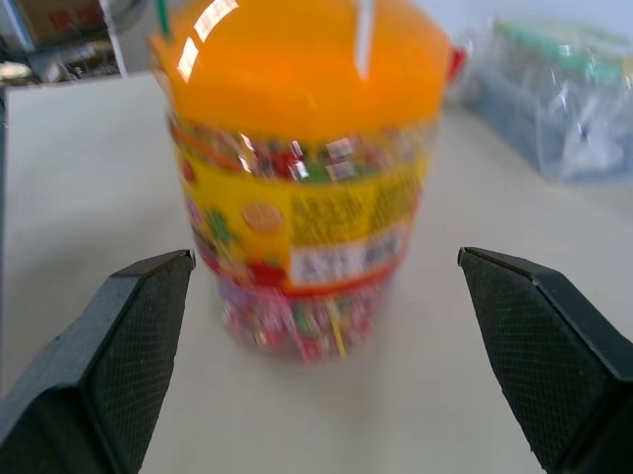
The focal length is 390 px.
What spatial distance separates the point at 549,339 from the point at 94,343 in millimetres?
75

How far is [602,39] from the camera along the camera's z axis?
443mm

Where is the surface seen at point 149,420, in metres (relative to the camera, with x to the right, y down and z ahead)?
(-0.030, 0.035, 0.073)

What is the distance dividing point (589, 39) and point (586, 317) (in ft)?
1.704

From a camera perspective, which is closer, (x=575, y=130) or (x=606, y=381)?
(x=606, y=381)

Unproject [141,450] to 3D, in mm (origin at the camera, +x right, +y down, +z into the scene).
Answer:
(-30, 39, 69)

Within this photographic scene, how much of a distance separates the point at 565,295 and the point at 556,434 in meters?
0.024

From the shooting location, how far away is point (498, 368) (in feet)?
0.271

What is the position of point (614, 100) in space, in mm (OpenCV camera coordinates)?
(313, -139, 394)

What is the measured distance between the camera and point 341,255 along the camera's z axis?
17.3cm

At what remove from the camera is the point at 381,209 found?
165mm

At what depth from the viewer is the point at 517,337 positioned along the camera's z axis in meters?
0.076

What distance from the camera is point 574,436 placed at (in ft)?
0.201

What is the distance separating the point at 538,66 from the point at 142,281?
53.1 centimetres

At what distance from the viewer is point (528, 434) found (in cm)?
7.2

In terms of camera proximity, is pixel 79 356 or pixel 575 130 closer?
pixel 79 356

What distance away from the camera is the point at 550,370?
0.066 m

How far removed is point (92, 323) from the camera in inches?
2.48

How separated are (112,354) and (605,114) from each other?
49.8 cm
